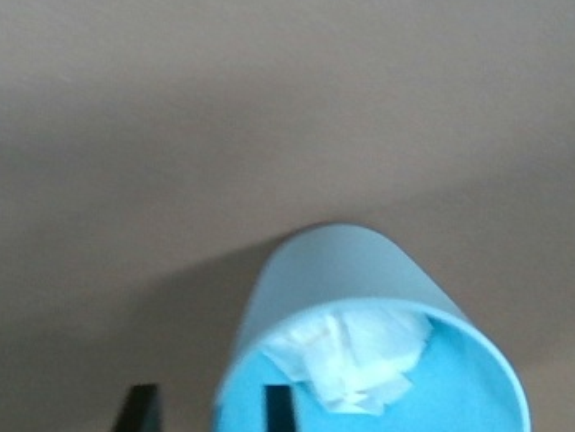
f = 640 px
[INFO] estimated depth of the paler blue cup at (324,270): 7.0 in
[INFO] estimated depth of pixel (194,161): 8.4 in
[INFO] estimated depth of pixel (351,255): 7.4 in
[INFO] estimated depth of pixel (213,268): 9.0 in
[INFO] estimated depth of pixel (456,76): 8.1 in
